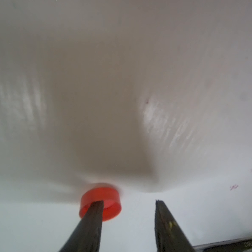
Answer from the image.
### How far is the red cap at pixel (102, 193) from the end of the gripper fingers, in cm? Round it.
2

